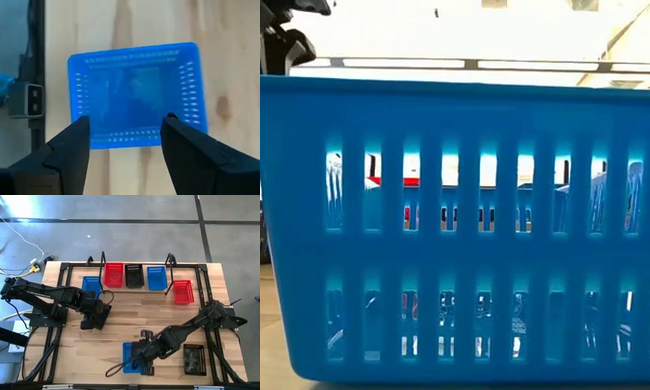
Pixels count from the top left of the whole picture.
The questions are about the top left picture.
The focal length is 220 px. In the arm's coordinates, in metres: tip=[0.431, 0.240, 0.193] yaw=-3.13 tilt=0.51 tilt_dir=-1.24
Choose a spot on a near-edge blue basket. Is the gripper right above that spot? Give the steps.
Near-edge blue basket: at (135, 94)
Where the gripper would land: (138, 117)
Gap right in the image ≈ -0.004 m
Gap up in the image ≈ 0.032 m
Image right, in the arm's axes = (cos(yaw), sin(yaw)) = (cos(-3.13), sin(-3.13)) = (-1.000, -0.012)
Image up, in the arm's axes = (-sin(yaw), cos(yaw)) = (0.012, -1.000)
Move = gap right × image right + gap up × image up = -0.004 × (-1.000, -0.012) + 0.032 × (0.012, -1.000) = (0.004, -0.032) m
New position = tip + move = (0.431, 0.240) + (0.004, -0.032) = (0.435, 0.208) m
Distance to move = √(0.004² + (-0.032)²) = 0.032 m
Lined up (within 0.02 m)? 0.032 ≥ 0.02, so no
